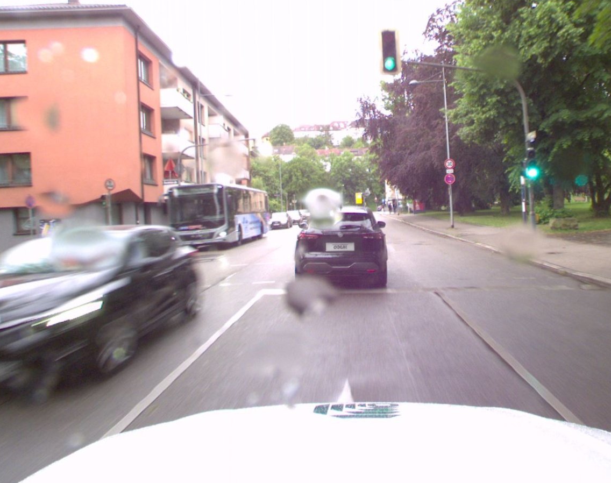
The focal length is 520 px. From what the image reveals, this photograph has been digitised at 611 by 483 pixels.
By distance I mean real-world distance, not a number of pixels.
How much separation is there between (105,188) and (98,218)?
279 cm

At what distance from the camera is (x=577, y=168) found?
24.4m

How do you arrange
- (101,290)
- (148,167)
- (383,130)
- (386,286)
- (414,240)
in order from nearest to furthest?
(101,290)
(386,286)
(414,240)
(148,167)
(383,130)

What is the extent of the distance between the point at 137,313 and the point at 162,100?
93.2ft

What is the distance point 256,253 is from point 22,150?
1495 cm

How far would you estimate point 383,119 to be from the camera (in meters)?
53.7

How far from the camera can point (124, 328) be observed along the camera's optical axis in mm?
5575

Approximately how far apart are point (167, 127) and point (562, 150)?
25.2 metres

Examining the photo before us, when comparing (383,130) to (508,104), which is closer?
(508,104)

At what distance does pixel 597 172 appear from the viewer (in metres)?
24.3

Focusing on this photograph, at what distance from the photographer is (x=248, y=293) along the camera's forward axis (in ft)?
32.1

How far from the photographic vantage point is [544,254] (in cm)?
1447

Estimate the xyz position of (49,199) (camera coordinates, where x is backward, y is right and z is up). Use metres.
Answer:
(-26.84, -12.52, 2.10)

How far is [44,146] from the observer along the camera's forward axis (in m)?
26.7

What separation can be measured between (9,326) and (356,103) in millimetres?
52025

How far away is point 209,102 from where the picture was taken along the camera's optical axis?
46297 millimetres

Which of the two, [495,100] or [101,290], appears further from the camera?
[495,100]

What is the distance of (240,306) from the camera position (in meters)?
8.57

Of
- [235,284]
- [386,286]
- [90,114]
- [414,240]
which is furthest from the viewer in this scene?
[90,114]

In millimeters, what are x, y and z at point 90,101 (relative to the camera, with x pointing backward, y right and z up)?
(-26420, -10555, 6858)

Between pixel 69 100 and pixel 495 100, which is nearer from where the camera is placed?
pixel 495 100

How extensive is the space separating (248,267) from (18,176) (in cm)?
1841

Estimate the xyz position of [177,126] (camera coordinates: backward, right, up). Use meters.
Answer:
(-36.25, -8.65, 7.85)
